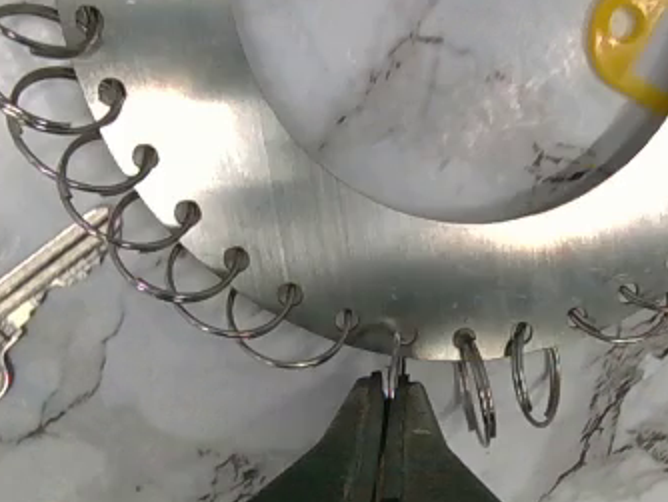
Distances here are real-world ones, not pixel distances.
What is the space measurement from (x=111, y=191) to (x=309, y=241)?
35mm

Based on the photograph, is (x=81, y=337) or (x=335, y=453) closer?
(x=335, y=453)

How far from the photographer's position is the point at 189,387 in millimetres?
154

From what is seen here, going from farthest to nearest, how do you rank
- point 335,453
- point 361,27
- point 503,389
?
1. point 503,389
2. point 361,27
3. point 335,453

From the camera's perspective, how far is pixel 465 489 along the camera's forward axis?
3.52 inches

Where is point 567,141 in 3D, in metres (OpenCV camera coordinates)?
(0.046, -0.022, 0.151)

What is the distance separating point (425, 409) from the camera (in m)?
0.12

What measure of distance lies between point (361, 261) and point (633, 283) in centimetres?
5.6

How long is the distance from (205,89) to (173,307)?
4.1cm

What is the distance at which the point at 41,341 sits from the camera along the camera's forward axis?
14.9cm

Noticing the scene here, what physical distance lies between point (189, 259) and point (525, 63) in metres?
0.07

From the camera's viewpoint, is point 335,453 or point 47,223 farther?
point 47,223

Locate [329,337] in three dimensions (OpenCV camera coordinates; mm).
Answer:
(-1, 16, 150)

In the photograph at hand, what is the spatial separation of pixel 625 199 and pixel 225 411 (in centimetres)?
8.9

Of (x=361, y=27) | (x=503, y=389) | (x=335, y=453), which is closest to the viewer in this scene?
(x=335, y=453)

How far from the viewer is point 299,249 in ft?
0.48

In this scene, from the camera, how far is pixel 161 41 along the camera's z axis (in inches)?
5.31

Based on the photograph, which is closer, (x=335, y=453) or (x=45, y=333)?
(x=335, y=453)

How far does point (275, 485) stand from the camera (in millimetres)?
94

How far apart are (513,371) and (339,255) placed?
0.150ft

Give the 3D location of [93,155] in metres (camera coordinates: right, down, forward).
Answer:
(-0.041, -0.016, 0.141)

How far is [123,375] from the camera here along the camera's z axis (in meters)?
0.15

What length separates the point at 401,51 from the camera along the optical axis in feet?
0.47
